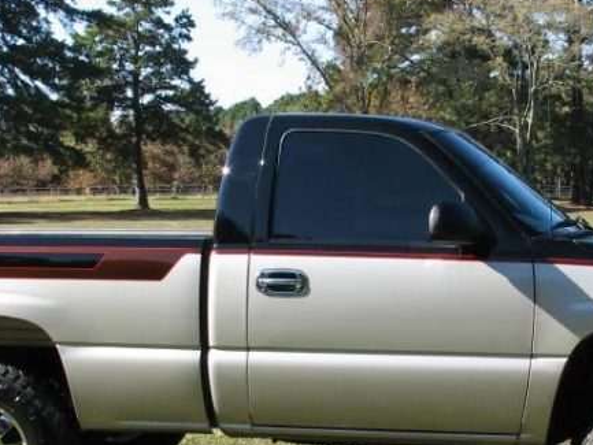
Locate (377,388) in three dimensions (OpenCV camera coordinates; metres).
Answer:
(0.35, 0.71, 4.53)

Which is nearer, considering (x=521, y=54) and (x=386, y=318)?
(x=386, y=318)

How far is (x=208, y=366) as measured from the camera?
4.70 meters

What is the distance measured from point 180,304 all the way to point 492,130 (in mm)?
51389

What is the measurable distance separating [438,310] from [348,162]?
82 centimetres

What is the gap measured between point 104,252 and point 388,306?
131 cm

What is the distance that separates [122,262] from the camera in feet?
15.7

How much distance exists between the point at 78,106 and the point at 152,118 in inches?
470

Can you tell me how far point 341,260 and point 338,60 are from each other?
135 feet

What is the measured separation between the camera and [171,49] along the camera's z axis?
6409 centimetres

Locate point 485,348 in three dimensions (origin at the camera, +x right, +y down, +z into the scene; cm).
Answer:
(80, 53, 446)

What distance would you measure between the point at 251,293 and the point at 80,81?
48.5 meters

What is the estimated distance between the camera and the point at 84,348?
483cm

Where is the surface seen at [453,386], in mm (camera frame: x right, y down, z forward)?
(673, 700, 4469)

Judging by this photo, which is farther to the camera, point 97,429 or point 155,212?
point 155,212

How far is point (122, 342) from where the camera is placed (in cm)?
480

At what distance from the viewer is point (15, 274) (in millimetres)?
4916

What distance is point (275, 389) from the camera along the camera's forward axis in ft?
15.2

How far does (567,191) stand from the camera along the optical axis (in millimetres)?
76680

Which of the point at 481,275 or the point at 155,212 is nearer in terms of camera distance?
the point at 481,275

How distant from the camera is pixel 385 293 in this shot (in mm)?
4515
